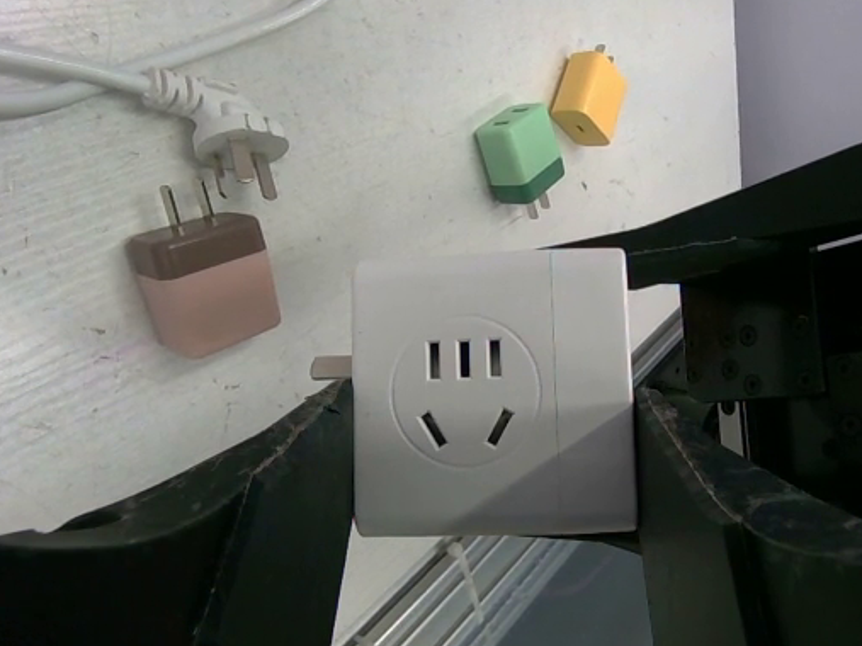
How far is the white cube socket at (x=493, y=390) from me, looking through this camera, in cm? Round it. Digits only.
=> 13
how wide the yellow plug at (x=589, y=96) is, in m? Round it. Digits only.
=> 0.04
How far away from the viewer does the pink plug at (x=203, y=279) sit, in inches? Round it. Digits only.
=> 9
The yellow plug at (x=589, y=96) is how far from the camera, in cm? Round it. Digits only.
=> 40
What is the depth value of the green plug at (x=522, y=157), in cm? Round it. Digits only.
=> 36
